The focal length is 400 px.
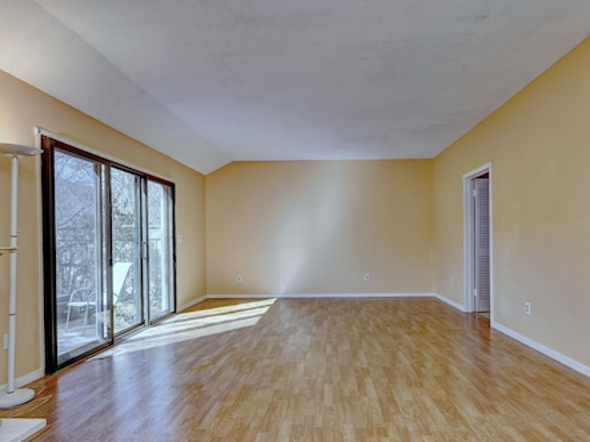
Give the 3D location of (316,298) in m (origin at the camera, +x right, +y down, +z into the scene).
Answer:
(0.41, 1.45, 7.32)

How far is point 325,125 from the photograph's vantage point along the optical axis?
5.30m

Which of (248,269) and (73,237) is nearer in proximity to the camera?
(73,237)

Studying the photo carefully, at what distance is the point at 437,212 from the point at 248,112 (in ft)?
13.4

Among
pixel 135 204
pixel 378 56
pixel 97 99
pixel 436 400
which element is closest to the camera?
pixel 436 400

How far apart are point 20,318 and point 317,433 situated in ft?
8.12

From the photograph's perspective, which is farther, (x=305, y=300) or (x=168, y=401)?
(x=305, y=300)

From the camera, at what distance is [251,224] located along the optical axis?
7.73 metres

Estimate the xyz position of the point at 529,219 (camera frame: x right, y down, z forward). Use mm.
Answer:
(2350, -18, 3814)

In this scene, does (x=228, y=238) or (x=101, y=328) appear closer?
(x=101, y=328)

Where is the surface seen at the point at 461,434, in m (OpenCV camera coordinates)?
(0.93, 1.19, 2.10)

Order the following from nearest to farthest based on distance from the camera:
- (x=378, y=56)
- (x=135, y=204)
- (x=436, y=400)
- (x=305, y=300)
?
1. (x=436, y=400)
2. (x=378, y=56)
3. (x=135, y=204)
4. (x=305, y=300)

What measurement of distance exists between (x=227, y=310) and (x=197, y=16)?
4.61 meters

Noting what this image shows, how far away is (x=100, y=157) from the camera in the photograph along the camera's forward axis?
434 cm

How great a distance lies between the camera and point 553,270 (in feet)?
11.1

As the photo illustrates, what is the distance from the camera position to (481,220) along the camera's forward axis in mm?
5606

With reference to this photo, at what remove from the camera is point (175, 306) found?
636 centimetres

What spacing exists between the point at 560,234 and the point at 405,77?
6.44 feet

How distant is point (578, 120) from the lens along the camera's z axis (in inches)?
119

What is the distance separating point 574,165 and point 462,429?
2288mm

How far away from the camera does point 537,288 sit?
364cm

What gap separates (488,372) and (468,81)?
2652 mm

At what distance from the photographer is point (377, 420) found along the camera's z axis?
7.67 ft
